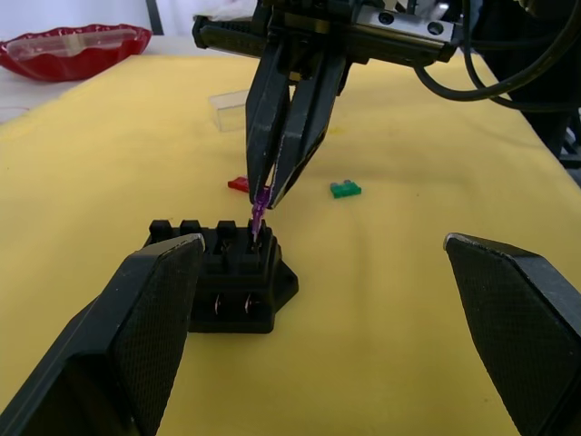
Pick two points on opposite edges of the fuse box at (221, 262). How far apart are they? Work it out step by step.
Actual span ≈ 4.9 cm
Edges: (220, 332), (222, 221)
Apparent span = √((222 − 220)² + (332 − 221)²) = 111 px
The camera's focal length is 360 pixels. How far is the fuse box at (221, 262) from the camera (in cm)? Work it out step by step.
Depth = focal length × actual span / apparent span = 360 × 4.9 / 111 = 15.9 cm
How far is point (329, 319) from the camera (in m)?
0.16
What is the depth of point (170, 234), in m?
0.16
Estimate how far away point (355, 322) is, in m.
0.16
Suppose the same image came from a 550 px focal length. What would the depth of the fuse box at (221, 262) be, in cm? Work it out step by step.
Depth = focal length × actual span / apparent span = 550 × 4.9 / 111 = 24.3 cm
